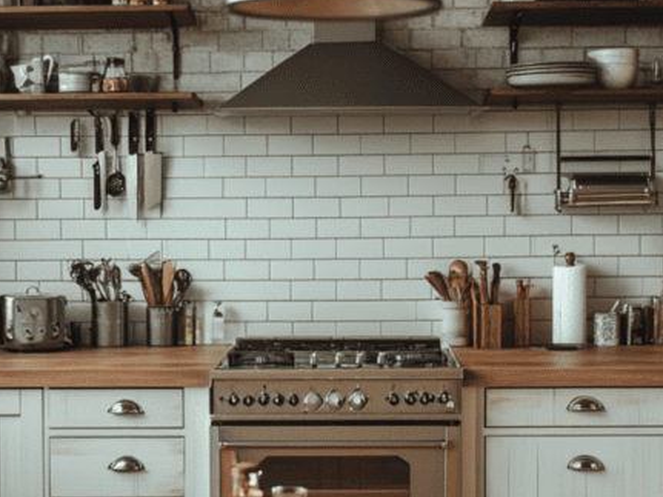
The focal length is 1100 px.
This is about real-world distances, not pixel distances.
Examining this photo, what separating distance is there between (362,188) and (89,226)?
124cm

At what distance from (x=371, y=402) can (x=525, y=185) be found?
1.41m

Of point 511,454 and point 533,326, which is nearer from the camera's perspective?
point 511,454

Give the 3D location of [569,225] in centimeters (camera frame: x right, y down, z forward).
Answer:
(106, -10, 492)

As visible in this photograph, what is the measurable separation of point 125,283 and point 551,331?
1.92 m

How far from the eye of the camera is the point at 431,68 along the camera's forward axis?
16.0 feet

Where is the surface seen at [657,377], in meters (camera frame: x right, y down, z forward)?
(1.21, 0.48, 4.07)

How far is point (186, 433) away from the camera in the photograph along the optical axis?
414 centimetres

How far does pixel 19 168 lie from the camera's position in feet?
16.2

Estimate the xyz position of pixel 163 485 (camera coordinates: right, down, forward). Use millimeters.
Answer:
(-635, 898, 4138)

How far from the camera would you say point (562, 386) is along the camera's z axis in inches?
161

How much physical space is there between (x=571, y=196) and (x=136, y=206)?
192 centimetres

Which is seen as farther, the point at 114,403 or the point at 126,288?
the point at 126,288

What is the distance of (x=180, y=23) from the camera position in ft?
15.6

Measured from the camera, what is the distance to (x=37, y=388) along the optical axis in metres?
4.16

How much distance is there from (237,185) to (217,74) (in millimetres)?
497

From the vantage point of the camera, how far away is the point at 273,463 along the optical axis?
160 inches

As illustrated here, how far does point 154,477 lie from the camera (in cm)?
414

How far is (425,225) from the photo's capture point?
4928mm

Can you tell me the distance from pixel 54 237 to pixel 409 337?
1.66m

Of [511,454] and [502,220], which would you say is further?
[502,220]
